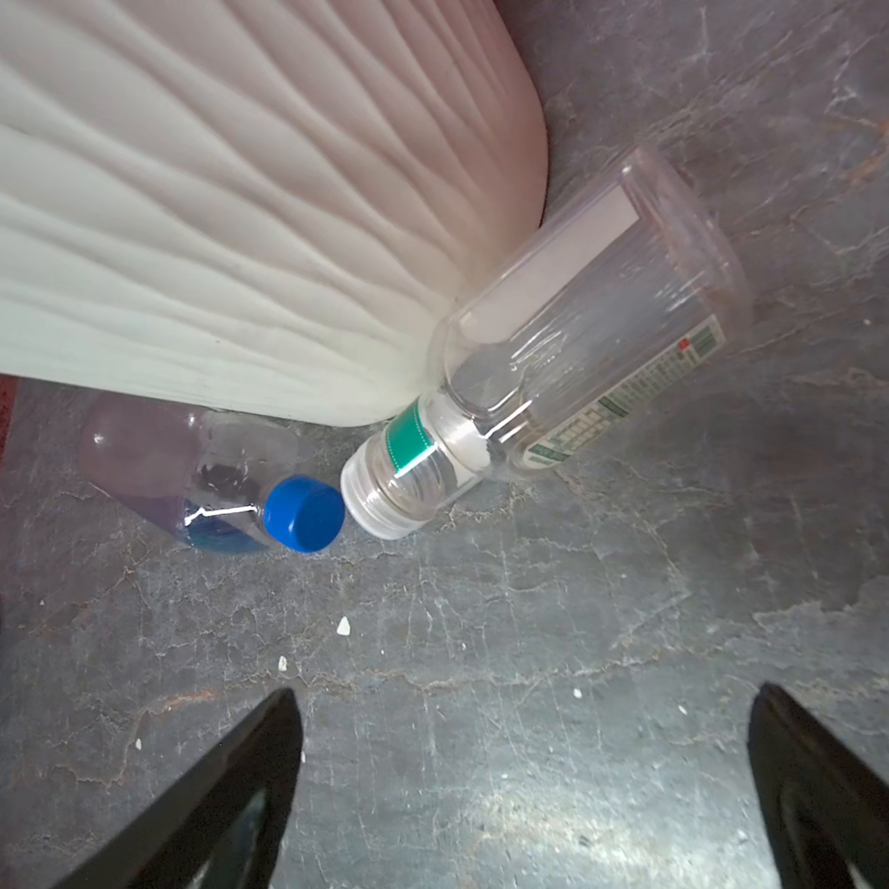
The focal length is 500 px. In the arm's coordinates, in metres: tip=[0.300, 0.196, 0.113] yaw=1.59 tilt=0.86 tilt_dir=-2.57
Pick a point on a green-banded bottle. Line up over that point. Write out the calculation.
Green-banded bottle: pixel (555, 354)
Going straight down, the gripper lands at: (659, 640)
Error right in the picture ≈ -0.010 m
Error up in the picture ≈ 0.085 m
Picture right, in the arm's axes = (cos(yaw), sin(yaw)) = (cos(1.59), sin(1.59)) = (-0.019, 1.000)
Picture up, in the arm's axes = (-sin(yaw), cos(yaw)) = (-1.000, -0.019)
Move = error right * picture right + error up * picture up = -0.010 * (-0.019, 1.000) + 0.085 * (-1.000, -0.019) = (-0.085, -0.012) m
New position = tip + move = (0.300, 0.196) + (-0.085, -0.012) = (0.215, 0.184) m
Distance to move = sqrt((-0.085)^2 + (-0.012)^2) = 0.086 m
Lined up before moving (within 0.02 m)? 0.086 >= 0.02, so no
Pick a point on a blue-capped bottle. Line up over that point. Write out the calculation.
Blue-capped bottle: pixel (216, 493)
Going straight down, the gripper lands at: (659, 640)
Error right in the picture ≈ -0.177 m
Error up in the picture ≈ 0.055 m
Picture right, in the arm's axes = (cos(yaw), sin(yaw)) = (cos(1.59), sin(1.59)) = (-0.019, 1.000)
Picture up, in the arm's axes = (-sin(yaw), cos(yaw)) = (-1.000, -0.019)
Move = error right * picture right + error up * picture up = -0.177 * (-0.019, 1.000) + 0.055 * (-1.000, -0.019) = (-0.052, -0.178) m
New position = tip + move = (0.300, 0.196) + (-0.052, -0.178) = (0.248, 0.018) m
Distance to move = sqrt((-0.052)^2 + (-0.178)^2) = 0.185 m
Lined up before moving (within 0.02 m)? 0.185 >= 0.02, so no
